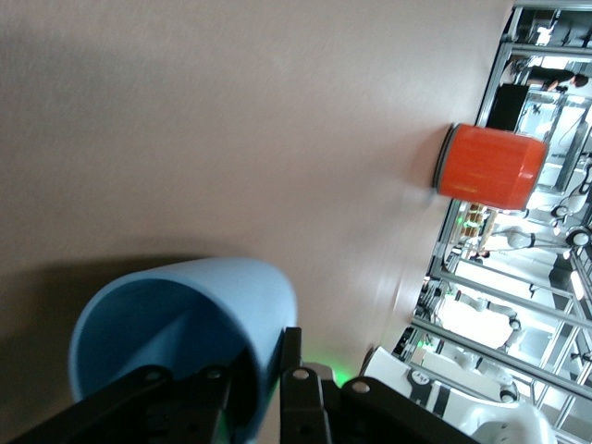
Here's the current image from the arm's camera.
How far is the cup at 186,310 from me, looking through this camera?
19.4 cm

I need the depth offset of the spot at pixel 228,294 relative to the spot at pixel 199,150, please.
-4.8 cm

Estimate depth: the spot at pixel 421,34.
43.5 cm

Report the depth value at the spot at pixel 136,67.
13.9 cm

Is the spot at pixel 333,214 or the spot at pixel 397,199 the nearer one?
the spot at pixel 333,214

